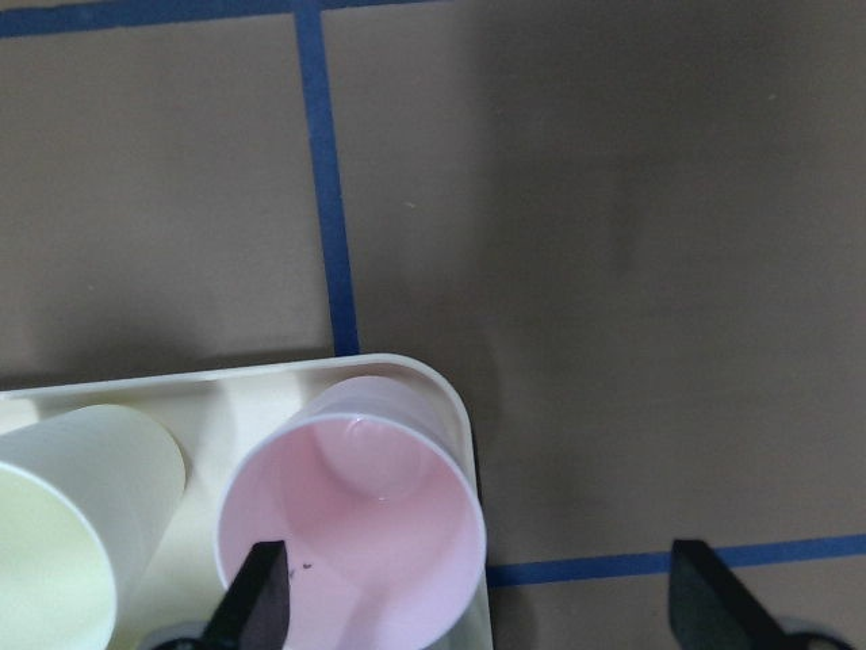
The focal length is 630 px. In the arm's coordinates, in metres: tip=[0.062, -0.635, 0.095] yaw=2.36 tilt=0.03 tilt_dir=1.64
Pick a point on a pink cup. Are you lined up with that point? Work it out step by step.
Pink cup: at (366, 493)
Going straight down, the gripper lands at: (476, 504)
Error right in the picture ≈ -0.042 m
Error up in the picture ≈ -0.025 m
Picture right, in the arm's axes = (cos(yaw), sin(yaw)) = (cos(2.36), sin(2.36)) = (-0.710, 0.704)
Picture up, in the arm's axes = (-sin(yaw), cos(yaw)) = (-0.704, -0.710)
Move = error right × picture right + error up × picture up = -0.042 × (-0.710, 0.704) + (-0.025) × (-0.704, -0.710) = (0.047, -0.012) m
Target = tip + move = (0.062, -0.635) + (0.047, -0.012) = (0.109, -0.647) m
Distance to move = √(0.047² + (-0.012)²) = 0.049 m
Lined up (within 0.02 m)? 0.049 ≥ 0.02, so no
